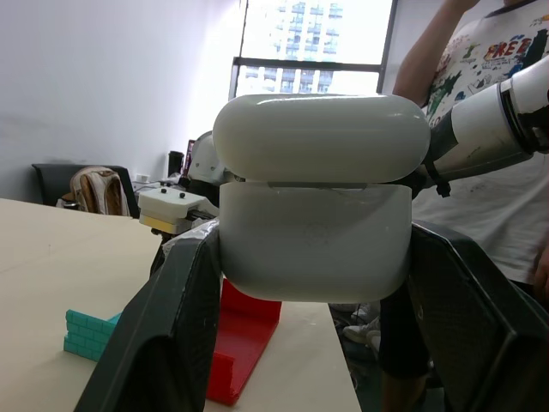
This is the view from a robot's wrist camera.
how far is it the spot at column 201, row 269 to the person at pixel column 480, row 51
Use centimetres. Roughly is fine. Tell me briefly.
The distance is about 85cm.
depth of the person at pixel column 480, row 51
Use centimetres. Roughly is fine. Tell me briefly.
That's 71cm.
How far does the camera sit from the spot at column 292, row 242 (centimetres)? Roughly is fine. Tell me briefly.
Roughly 9cm from the viewpoint.
Is the separation between the spot at column 226, row 236 and the camera under 6cm?
No.
